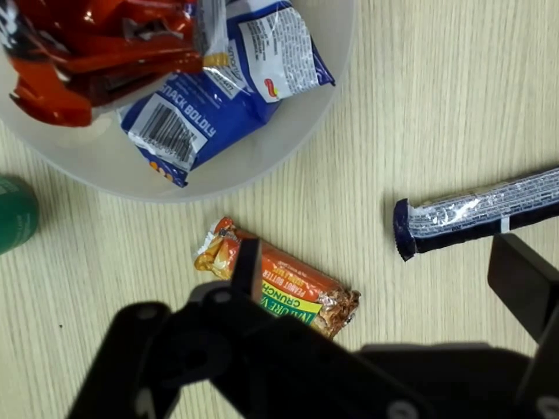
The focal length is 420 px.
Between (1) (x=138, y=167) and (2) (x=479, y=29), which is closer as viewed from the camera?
(1) (x=138, y=167)

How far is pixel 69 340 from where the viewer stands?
0.35 metres

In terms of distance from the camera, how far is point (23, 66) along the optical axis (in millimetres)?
177

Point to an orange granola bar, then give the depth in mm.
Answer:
[293,274], 310 mm

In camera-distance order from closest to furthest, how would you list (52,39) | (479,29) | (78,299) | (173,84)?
1. (52,39)
2. (173,84)
3. (479,29)
4. (78,299)

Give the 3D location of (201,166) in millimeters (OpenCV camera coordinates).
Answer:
(-48, -27, 266)

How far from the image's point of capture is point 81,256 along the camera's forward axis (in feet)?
1.10

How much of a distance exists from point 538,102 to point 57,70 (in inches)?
12.00

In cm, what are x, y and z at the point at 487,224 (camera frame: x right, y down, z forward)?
(15.0, 1.1, 30.1)

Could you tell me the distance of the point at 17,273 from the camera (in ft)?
1.12

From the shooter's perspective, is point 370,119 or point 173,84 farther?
point 370,119

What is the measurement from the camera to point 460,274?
331mm

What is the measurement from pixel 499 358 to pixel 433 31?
26.3 centimetres

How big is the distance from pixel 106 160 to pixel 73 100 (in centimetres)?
8.2

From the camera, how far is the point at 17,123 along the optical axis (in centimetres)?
22.7

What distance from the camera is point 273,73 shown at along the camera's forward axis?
0.23m

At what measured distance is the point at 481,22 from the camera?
289mm

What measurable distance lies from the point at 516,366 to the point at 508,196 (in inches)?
9.52
